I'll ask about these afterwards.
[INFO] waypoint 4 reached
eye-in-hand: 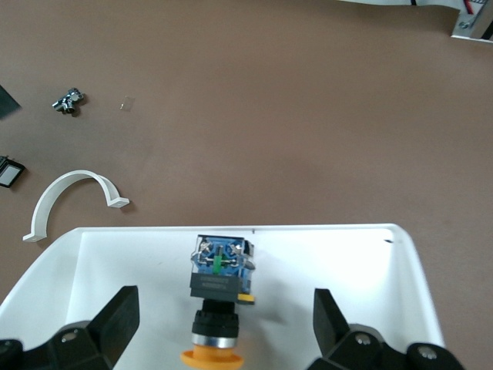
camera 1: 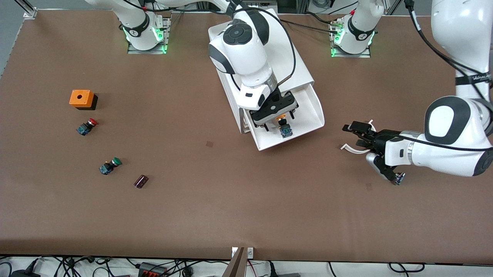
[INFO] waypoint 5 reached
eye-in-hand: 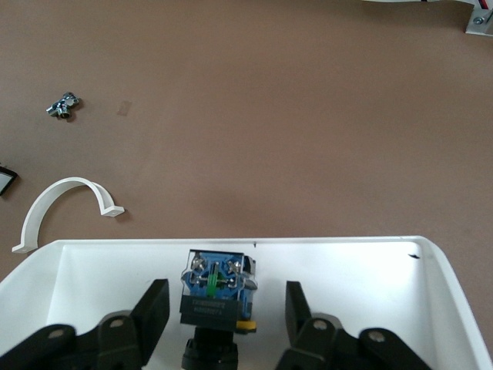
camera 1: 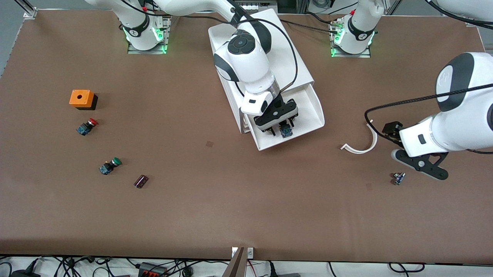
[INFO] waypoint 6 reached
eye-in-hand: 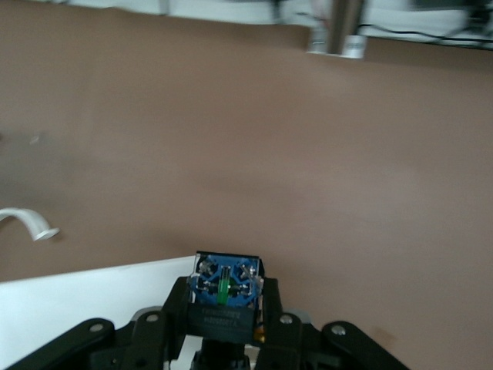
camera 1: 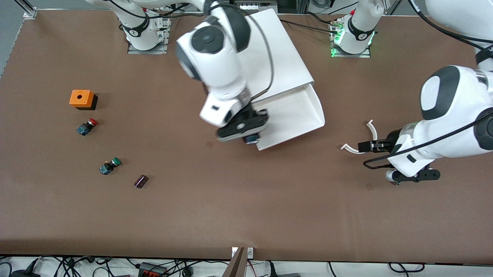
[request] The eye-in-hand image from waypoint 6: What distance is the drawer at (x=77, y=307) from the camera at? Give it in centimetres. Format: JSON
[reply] {"estimate_cm": 29.0}
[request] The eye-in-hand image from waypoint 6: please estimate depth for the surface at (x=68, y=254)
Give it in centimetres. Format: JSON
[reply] {"estimate_cm": 53.9}
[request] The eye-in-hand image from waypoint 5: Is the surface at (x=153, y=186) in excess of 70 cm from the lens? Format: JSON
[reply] {"estimate": false}
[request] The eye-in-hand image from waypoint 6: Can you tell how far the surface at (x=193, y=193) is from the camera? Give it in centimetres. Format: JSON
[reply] {"estimate_cm": 51.0}
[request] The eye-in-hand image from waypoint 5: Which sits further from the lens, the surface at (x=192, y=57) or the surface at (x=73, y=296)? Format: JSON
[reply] {"estimate": "surface at (x=192, y=57)"}
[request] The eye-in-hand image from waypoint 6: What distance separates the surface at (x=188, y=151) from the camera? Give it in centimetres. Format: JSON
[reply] {"estimate_cm": 52.2}
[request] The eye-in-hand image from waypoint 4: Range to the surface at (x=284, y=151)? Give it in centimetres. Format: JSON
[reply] {"estimate_cm": 45.3}
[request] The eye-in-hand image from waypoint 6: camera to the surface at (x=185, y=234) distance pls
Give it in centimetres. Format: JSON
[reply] {"estimate_cm": 50.2}
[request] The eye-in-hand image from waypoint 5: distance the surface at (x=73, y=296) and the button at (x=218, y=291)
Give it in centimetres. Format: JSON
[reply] {"estimate_cm": 12.3}
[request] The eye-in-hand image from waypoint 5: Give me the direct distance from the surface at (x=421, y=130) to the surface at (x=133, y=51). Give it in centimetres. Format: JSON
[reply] {"estimate_cm": 52.0}
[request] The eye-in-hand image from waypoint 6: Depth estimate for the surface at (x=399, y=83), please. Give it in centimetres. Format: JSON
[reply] {"estimate_cm": 47.1}
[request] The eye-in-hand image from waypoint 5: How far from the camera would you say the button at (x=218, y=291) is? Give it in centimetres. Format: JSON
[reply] {"estimate_cm": 15.6}
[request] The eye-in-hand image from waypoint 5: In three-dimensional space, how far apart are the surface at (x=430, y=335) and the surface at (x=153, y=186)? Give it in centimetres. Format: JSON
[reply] {"estimate_cm": 41.2}
